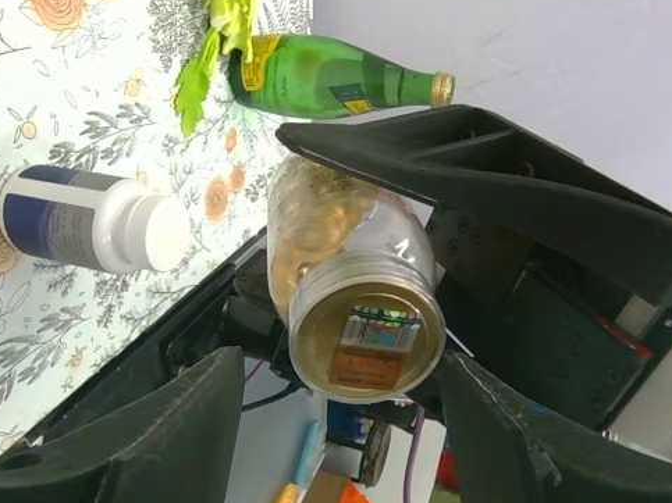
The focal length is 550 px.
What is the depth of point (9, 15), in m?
0.262
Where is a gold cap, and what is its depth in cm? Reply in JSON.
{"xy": [443, 82], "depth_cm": 43.3}
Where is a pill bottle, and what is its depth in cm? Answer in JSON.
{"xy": [68, 216], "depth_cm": 26.4}
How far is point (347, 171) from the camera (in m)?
0.161
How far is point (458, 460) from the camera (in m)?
0.126
